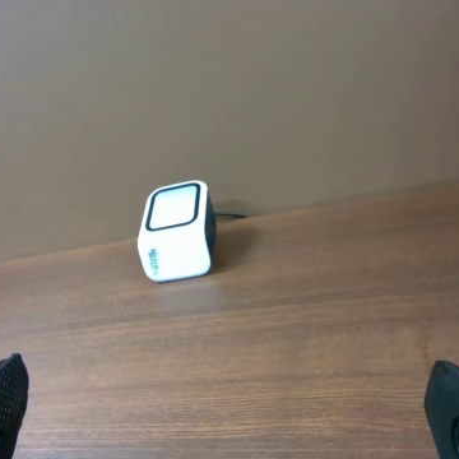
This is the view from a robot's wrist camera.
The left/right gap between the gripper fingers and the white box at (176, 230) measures 6.5 centimetres to the left.
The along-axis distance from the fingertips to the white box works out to 38.9 centimetres.
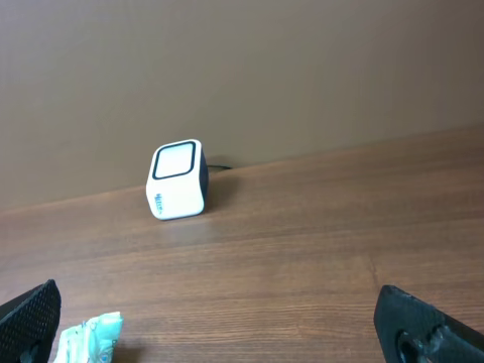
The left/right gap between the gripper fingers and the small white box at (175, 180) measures 6.7 centimetres to the left.
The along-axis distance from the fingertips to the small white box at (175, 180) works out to 38.6 centimetres.
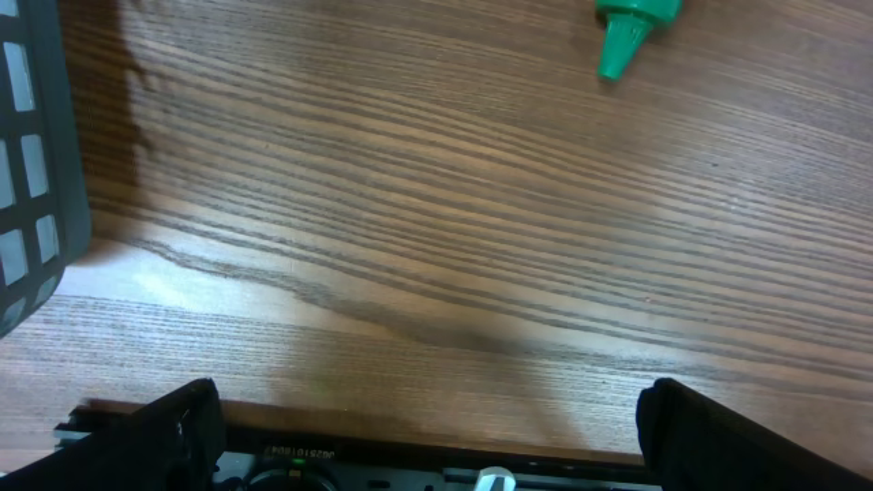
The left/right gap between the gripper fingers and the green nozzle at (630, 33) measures 10.0 centimetres to the right.
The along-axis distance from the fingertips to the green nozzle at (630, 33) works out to 18.0 centimetres.
